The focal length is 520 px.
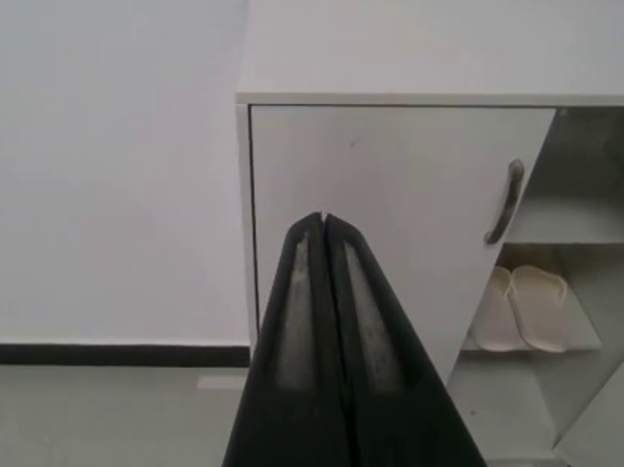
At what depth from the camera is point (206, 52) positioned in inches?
28.21

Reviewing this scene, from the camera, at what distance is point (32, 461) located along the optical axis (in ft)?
3.34

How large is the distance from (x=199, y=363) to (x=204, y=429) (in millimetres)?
156

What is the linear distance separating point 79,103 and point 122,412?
689mm

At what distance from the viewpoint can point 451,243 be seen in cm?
56.5

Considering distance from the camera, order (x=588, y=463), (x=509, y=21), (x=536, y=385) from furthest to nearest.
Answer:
(x=536, y=385) → (x=588, y=463) → (x=509, y=21)

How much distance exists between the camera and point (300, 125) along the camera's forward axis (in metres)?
0.45

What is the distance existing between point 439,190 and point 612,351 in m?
0.51

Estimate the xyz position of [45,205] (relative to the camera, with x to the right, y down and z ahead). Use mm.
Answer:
(-467, -48, 876)

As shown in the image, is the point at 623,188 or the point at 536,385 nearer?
the point at 623,188

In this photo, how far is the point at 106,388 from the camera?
3.731 feet

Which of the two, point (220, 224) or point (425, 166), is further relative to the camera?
point (220, 224)

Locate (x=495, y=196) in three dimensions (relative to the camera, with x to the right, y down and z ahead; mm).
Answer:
(180, -36, 526)

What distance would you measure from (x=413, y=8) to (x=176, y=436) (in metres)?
0.93

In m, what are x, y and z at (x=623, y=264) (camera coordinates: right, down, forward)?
(0.463, 0.047, 0.798)

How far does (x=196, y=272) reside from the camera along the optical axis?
1001mm

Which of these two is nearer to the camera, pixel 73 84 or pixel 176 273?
pixel 73 84

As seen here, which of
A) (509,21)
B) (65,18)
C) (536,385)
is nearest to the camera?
(509,21)

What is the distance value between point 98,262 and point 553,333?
81.4cm

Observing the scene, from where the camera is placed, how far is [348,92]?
43.6cm

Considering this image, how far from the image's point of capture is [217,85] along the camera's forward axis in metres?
0.75

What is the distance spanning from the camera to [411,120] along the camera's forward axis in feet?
1.51

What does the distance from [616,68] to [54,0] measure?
0.66 meters
